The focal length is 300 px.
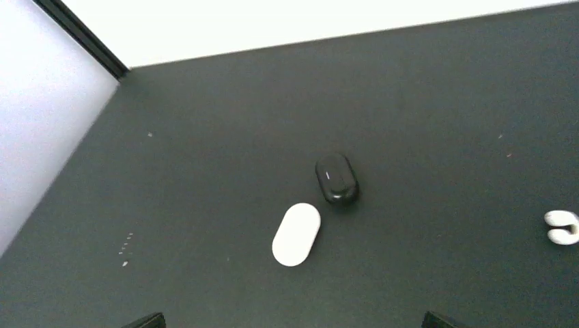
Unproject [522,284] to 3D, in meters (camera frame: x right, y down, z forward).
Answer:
(0.188, 0.095, 0.233)

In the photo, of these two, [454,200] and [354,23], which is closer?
[454,200]

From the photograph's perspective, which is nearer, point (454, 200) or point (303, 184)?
point (454, 200)

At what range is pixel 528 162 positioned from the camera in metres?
0.280

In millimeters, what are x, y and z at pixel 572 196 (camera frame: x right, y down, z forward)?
(247, 27, 253)

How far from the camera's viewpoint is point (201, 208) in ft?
1.269

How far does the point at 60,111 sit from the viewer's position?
2.029 ft

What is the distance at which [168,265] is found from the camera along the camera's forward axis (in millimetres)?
357

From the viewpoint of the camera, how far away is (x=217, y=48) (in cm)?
59.8

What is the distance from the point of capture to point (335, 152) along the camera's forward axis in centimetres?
33.6

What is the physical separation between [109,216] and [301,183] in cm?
30.1

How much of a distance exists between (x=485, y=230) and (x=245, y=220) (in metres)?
0.245

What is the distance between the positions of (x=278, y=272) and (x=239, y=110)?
0.864 feet

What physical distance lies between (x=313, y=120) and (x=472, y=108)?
0.188 meters

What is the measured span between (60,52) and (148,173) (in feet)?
1.276

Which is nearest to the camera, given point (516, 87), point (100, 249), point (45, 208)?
point (516, 87)

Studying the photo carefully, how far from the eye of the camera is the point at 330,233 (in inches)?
12.19

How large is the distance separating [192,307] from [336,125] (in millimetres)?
272

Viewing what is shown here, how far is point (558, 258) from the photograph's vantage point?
234 mm

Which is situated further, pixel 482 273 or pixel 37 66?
pixel 37 66

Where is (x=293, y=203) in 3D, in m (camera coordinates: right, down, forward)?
(0.008, 0.044, 0.343)

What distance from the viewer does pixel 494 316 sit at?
22.9 centimetres

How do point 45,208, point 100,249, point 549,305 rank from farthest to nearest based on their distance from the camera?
point 45,208 → point 100,249 → point 549,305
